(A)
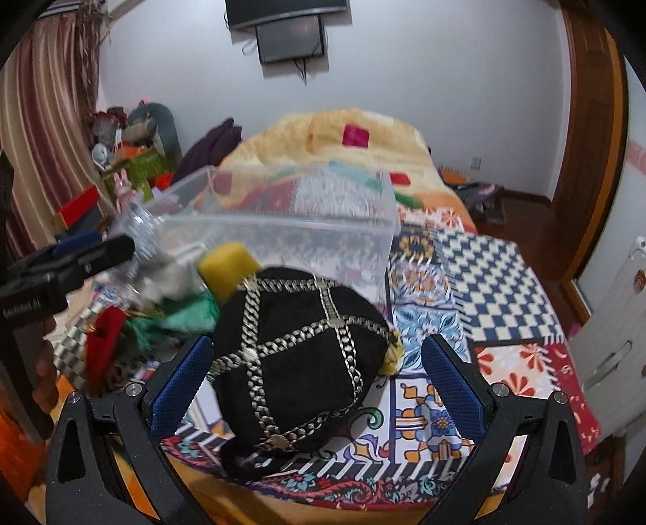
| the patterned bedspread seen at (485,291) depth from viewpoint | 213 mm. |
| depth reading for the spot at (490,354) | 156 mm. |
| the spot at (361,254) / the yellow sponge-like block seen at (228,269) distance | 94 mm. |
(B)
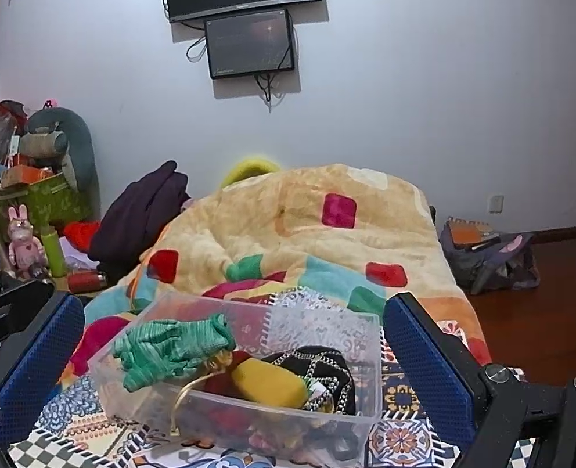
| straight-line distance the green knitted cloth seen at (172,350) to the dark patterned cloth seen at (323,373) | 147 mm. |
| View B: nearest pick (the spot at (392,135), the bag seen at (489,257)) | The bag seen at (489,257). |
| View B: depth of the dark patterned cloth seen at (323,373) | 336 mm. |
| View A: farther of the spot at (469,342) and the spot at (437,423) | The spot at (469,342). |
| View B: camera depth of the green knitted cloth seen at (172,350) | 286 mm. |
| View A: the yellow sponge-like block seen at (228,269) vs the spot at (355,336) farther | The yellow sponge-like block seen at (228,269). |
